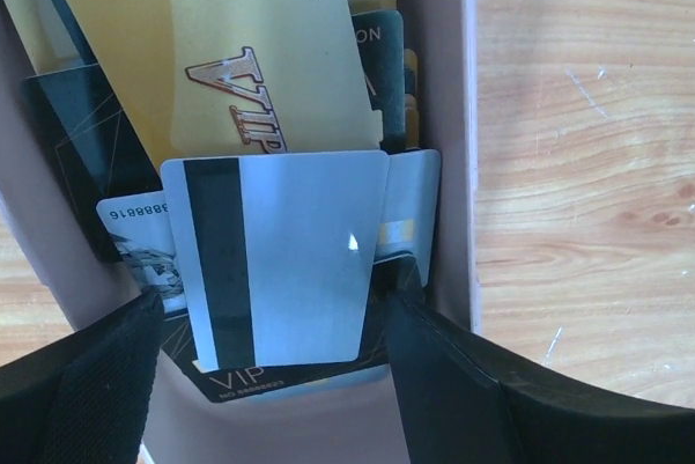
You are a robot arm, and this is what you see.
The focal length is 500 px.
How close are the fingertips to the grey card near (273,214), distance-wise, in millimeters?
around 31 mm
